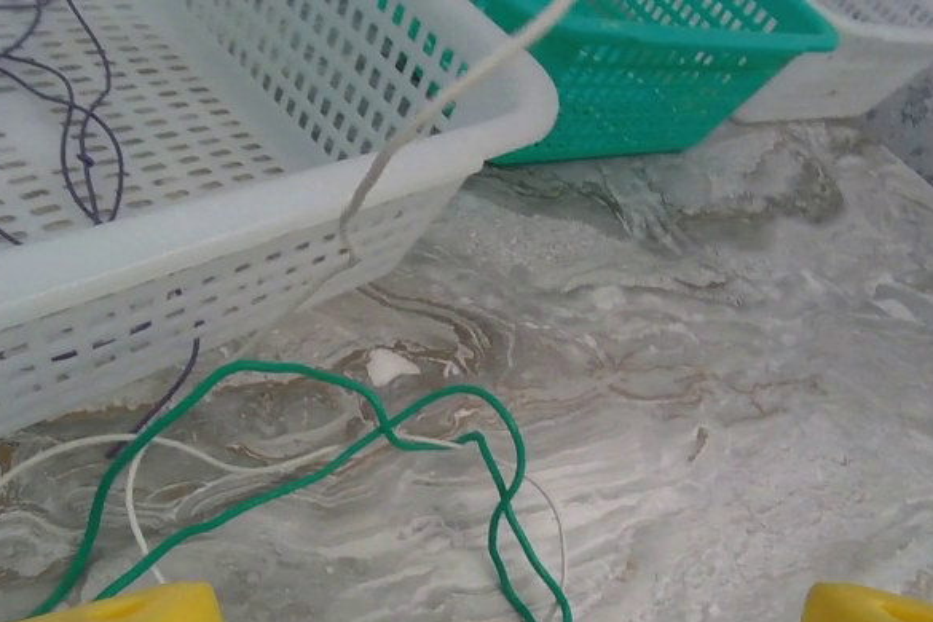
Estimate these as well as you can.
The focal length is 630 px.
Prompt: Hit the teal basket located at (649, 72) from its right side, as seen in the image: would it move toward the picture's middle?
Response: Yes.

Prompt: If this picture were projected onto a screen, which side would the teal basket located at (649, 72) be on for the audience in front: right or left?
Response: Right.

